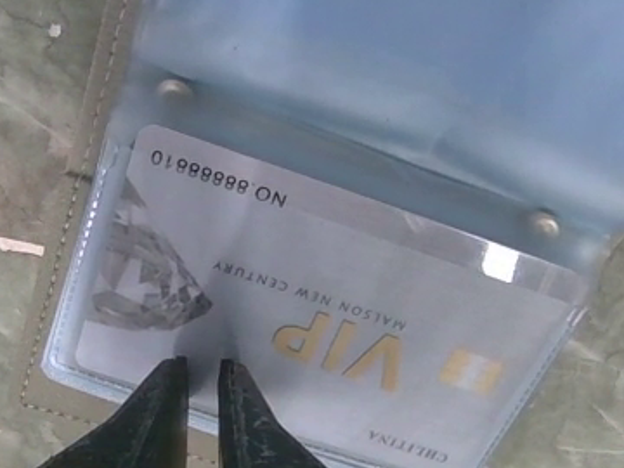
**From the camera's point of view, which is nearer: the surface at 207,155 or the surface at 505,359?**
The surface at 207,155

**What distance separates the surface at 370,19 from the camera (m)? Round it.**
0.12 meters

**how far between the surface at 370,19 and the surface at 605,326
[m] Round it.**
0.09 meters

